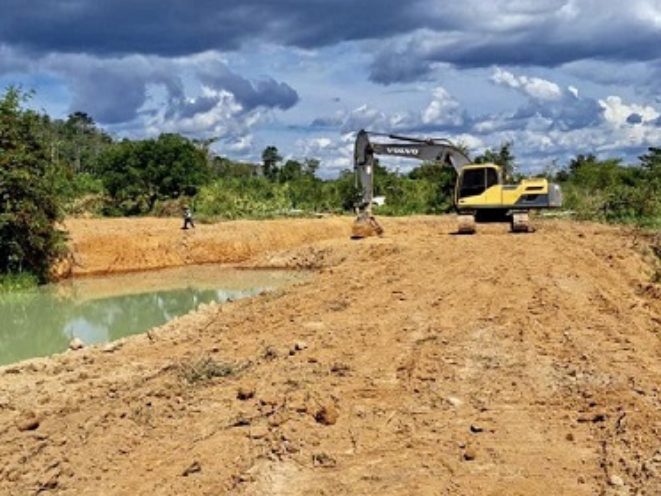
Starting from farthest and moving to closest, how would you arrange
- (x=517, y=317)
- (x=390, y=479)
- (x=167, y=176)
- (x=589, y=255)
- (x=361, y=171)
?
(x=167, y=176) → (x=361, y=171) → (x=589, y=255) → (x=517, y=317) → (x=390, y=479)

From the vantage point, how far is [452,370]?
24.0 feet

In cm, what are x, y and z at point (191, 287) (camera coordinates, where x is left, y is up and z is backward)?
(355, -99, -1972)

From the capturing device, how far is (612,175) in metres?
39.1

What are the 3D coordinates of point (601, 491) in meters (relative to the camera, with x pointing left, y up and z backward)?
(-1.61, -1.45, -4.73)

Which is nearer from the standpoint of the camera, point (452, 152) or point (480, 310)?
point (480, 310)

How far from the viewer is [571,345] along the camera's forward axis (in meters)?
7.97

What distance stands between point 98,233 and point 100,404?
18.2 m

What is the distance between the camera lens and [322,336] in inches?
356

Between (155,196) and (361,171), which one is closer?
(361,171)

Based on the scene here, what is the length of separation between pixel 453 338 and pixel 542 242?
34.7 feet

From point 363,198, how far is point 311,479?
18849 millimetres

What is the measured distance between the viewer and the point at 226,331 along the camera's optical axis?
412 inches

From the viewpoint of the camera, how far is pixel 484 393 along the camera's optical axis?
21.6 feet

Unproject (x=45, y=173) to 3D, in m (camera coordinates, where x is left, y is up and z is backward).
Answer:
(7.32, 1.91, -19.73)

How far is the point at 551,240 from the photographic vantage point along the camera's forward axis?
19.0 m

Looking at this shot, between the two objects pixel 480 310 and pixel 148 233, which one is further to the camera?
pixel 148 233

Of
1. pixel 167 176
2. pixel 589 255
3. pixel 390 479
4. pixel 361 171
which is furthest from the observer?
pixel 167 176

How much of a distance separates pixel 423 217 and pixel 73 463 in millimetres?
27160

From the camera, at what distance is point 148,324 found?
579 inches

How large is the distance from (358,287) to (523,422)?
24.4 ft

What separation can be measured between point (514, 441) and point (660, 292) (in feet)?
22.3

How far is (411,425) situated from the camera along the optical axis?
589 cm
